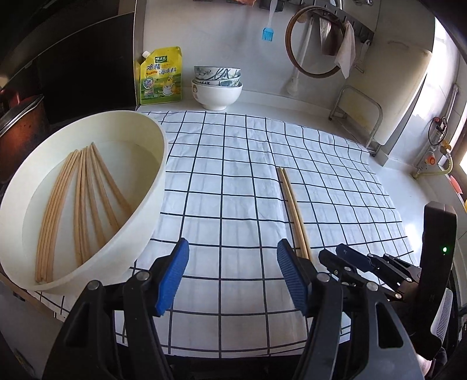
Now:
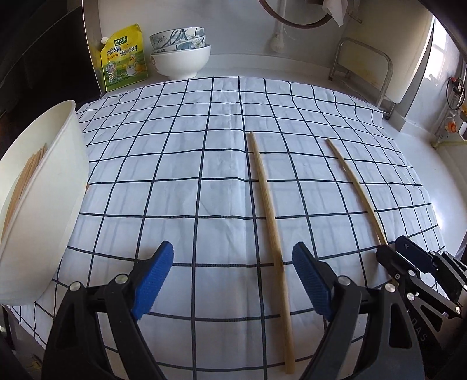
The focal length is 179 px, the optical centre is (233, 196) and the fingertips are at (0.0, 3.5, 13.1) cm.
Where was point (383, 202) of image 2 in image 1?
[363, 218]
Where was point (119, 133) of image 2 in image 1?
[176, 151]
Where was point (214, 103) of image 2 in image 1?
[249, 139]
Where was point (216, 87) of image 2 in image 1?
[249, 125]
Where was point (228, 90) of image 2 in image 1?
[258, 129]
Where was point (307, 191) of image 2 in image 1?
[316, 208]
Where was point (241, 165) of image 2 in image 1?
[278, 190]
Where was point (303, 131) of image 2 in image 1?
[312, 169]
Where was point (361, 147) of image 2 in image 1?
[350, 181]
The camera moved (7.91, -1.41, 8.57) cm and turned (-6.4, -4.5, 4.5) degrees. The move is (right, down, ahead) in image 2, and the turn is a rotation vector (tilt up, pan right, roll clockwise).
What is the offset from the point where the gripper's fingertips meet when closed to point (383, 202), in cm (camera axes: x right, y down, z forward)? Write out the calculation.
Match in image 1: (363, 218)
Lens distortion: too large to triangulate
Estimated depth ~ 15.5 cm
Right of the camera ~ 17.6 cm
Down from the camera ~ 0.7 cm
Offset = (right, down, depth) - fingertips = (17.6, 0.7, 15.5) - (0.0, 3.5, 13.1) = (17.6, -2.8, 2.4) cm
Is that point where the fingertips would close? no
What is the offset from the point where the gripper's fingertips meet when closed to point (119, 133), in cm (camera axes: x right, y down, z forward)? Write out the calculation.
Match in image 1: (176, 151)
Lens distortion: too large to triangulate
Estimated depth ~ 20.8 cm
Right of the camera ~ -16.3 cm
Down from the camera ~ -9.0 cm
Offset = (right, down, depth) - fingertips = (-16.3, -9.0, 20.8) - (0.0, 3.5, 13.1) = (-16.3, -12.5, 7.7) cm
Is that point where the fingertips would close? no
